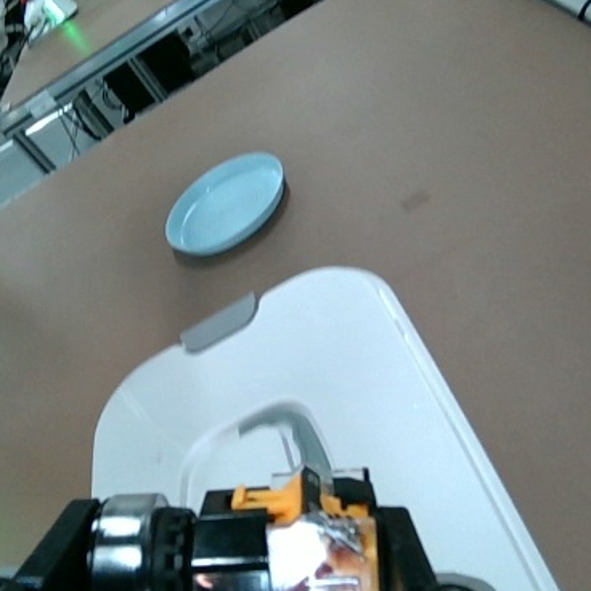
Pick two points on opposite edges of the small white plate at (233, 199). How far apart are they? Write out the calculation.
Actual span ~ 18.0 cm
Edges: (170, 245), (281, 166)
Span in the image = sqrt((281 - 170)**2 + (245 - 166)**2) = 136 px
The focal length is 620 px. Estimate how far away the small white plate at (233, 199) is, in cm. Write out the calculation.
Distance = focal length * actual span / span in the image = 620 * 18.0 / 136 = 82.1 cm
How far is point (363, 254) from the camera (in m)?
0.67
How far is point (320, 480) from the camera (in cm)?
15.0
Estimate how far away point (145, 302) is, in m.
0.80
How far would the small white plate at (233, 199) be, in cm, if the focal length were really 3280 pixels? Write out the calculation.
Distance = focal length * actual span / span in the image = 3280 * 18.0 / 136 = 434.1 cm
